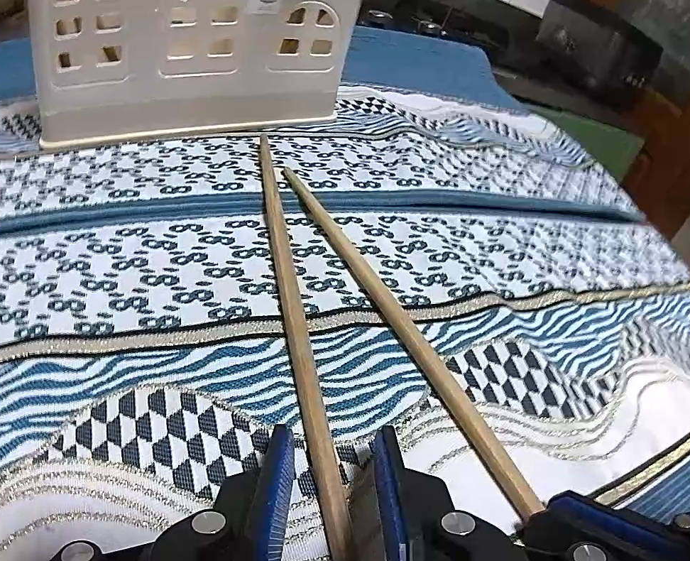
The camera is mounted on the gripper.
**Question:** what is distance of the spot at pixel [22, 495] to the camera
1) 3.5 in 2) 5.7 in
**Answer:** 1)

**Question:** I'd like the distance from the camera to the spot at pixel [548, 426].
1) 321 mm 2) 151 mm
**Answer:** 2)

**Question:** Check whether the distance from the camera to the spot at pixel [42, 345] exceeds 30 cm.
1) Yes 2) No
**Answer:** 2)

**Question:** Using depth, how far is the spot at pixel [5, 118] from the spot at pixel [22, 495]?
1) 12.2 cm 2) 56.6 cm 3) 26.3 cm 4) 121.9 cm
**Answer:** 3)

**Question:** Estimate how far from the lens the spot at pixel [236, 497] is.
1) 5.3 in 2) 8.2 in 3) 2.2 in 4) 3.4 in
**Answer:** 4)

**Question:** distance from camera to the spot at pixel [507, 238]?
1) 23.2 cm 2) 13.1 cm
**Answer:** 1)

